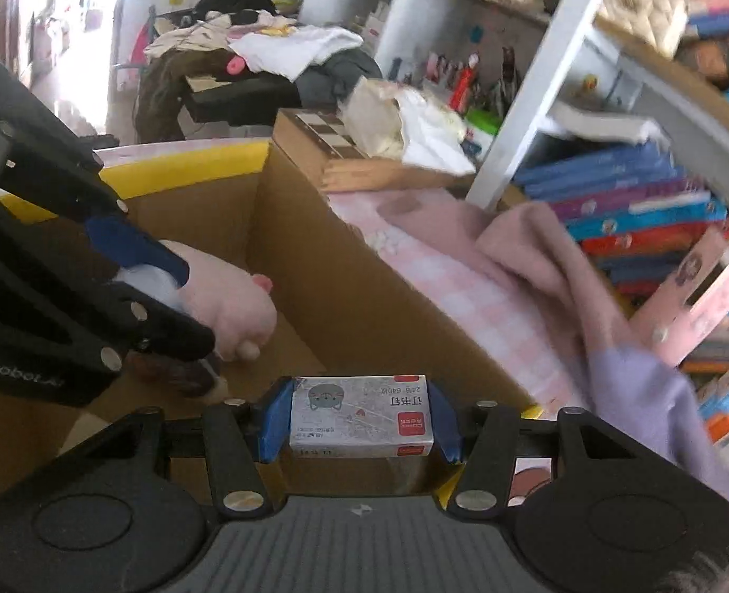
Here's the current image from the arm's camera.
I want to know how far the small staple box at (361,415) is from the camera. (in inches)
approximately 5.2 in
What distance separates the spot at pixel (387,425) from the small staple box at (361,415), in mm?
approximately 10 mm
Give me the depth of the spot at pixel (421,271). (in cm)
approximately 40.5 cm
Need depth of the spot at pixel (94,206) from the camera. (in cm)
approximately 11.9 cm
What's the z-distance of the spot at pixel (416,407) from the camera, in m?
approximately 0.134 m
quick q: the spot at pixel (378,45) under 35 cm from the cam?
no
